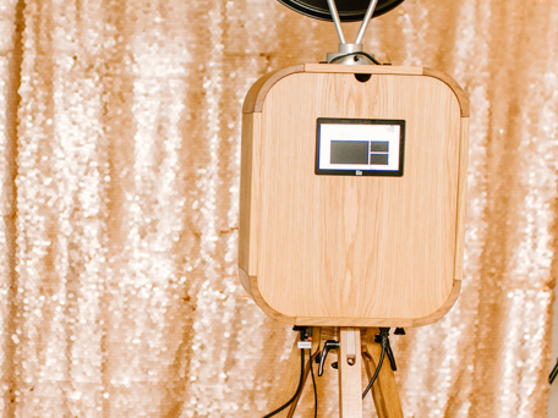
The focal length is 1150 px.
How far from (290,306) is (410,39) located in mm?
1784

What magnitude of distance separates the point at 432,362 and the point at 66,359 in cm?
112

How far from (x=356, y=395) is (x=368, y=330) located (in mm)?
183

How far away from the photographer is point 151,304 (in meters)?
3.46

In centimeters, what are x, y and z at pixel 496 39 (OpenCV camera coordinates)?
(63, -49, 359)

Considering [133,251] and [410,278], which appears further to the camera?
[133,251]

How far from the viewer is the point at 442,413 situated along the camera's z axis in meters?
3.63

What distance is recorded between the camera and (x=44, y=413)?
3.43 metres

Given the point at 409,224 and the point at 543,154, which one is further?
the point at 543,154

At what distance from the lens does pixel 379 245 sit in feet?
6.38

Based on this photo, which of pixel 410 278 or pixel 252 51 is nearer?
pixel 410 278

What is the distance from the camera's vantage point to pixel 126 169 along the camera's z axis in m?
3.43

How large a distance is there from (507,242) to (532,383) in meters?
0.44

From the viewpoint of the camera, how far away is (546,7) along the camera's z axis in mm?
3604

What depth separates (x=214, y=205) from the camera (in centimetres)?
347

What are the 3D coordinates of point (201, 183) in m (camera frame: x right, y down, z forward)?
(-0.23, -0.07, 3.46)

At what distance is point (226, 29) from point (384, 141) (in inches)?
62.6

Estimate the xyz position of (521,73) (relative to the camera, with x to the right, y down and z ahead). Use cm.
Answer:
(71, -39, 361)

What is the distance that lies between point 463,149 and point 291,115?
29cm

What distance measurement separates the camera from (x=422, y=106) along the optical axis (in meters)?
1.96

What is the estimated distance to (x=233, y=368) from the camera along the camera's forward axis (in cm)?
351
